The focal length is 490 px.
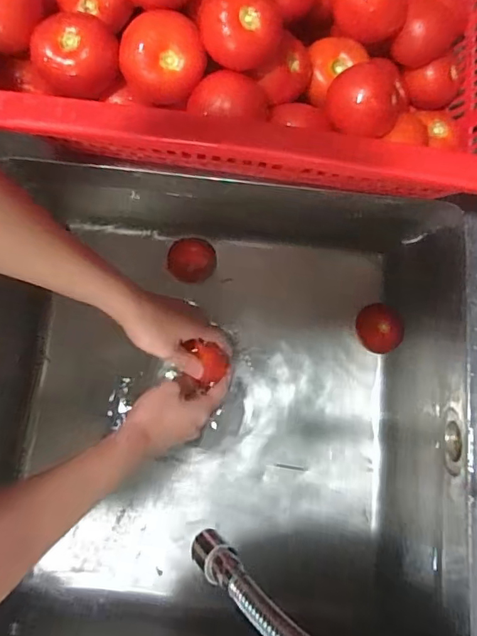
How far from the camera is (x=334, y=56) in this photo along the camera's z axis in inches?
16.18

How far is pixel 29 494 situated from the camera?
406 mm

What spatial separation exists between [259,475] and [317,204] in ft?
1.20

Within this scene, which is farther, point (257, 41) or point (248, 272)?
point (248, 272)

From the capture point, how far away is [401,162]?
330 millimetres

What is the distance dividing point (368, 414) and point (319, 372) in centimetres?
8.7

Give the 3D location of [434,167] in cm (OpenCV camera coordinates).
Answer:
(13.9, -11.1, 33.3)

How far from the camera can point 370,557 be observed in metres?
0.67

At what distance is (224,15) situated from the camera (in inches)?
12.62

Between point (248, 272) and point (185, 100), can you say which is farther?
point (248, 272)

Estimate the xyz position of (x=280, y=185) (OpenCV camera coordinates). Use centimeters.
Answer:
(4.6, -14.9, 50.9)

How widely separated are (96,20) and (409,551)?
2.210 ft

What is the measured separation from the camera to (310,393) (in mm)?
712

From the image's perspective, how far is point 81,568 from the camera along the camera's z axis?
699mm

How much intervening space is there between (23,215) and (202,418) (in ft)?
0.90

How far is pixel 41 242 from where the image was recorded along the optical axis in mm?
394

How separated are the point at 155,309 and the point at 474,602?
397 mm

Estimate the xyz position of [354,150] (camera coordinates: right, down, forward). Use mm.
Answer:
(81, -120, 325)

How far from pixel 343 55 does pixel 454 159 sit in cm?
15.6

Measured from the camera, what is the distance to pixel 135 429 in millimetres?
494
